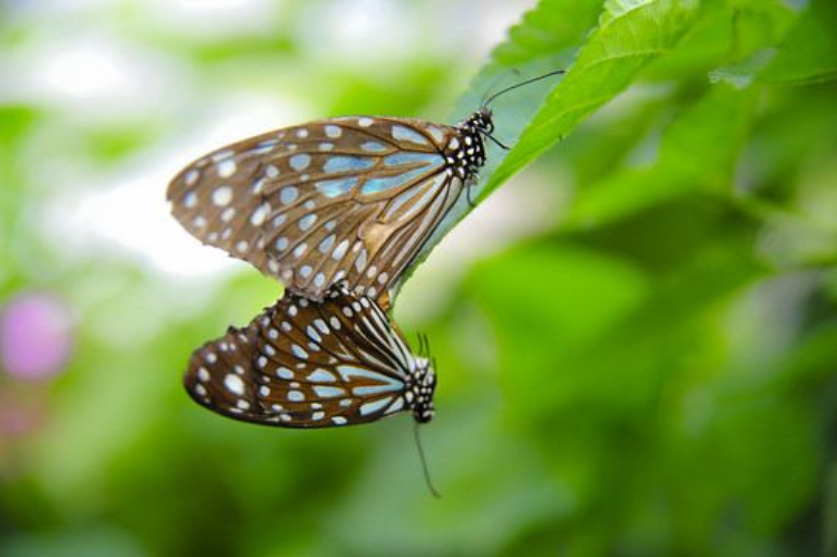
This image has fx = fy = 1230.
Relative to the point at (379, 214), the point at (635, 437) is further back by 0.062 metres.
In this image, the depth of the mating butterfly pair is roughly 0.184 metres.
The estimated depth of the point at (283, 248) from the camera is 0.185 metres.
